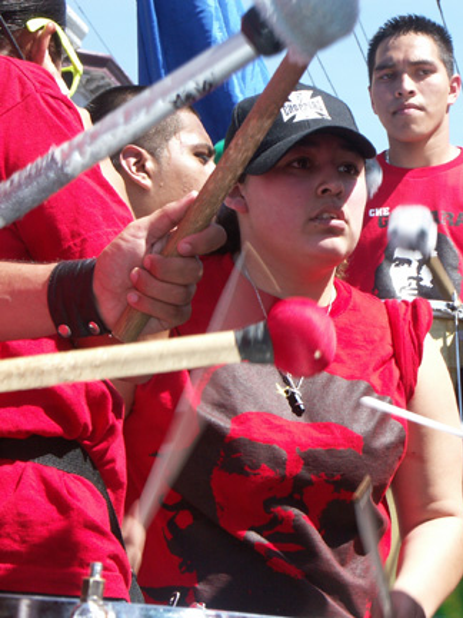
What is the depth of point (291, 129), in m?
2.862
